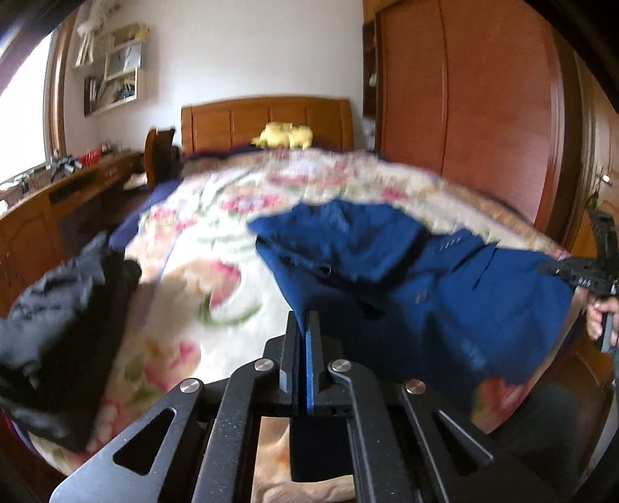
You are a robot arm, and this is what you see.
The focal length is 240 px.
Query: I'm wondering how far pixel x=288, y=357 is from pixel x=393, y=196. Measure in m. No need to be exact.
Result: 0.8 meters
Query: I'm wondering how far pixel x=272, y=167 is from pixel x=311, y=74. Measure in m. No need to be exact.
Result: 1.1 meters
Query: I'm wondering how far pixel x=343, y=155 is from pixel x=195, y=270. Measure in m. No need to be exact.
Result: 1.4 meters
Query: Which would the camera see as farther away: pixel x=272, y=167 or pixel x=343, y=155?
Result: pixel x=343, y=155
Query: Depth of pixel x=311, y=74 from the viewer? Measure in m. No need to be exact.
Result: 1.6 meters
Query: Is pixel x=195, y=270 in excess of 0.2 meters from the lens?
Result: yes
